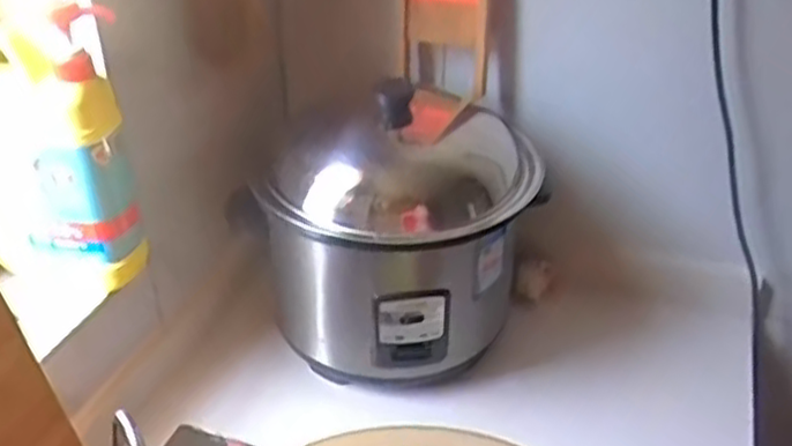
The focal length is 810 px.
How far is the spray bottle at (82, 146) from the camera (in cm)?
69.7
